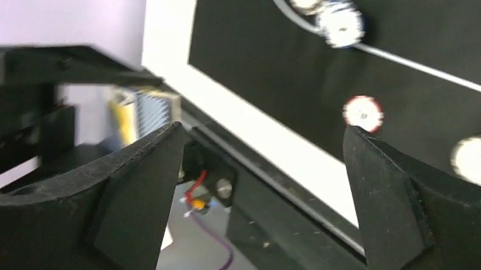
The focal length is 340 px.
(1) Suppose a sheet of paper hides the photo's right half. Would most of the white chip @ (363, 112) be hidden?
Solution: Yes.
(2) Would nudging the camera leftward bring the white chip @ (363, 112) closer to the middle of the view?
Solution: No.
